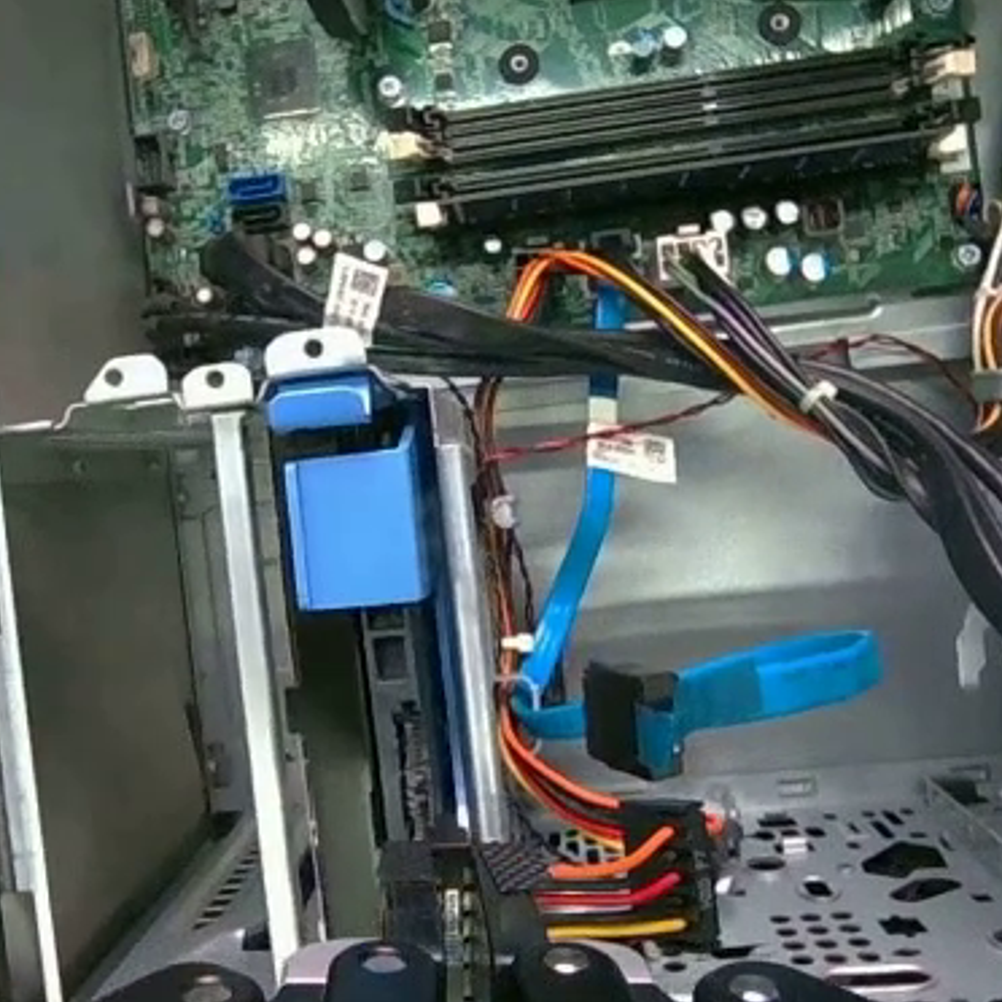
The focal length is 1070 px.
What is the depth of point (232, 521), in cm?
19.0
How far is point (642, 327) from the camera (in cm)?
28.7
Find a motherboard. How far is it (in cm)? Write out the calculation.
Pixel: (432, 49)
Edge pixels: (130, 65), (971, 65)
Span in pixels = 971 - 130 = 841 px
Physical span ≈ 24.0 cm
Depth = focal length · physical span / span in pixels = 1070 · 24.0 / 841 = 30.5 cm
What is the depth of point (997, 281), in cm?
28.9
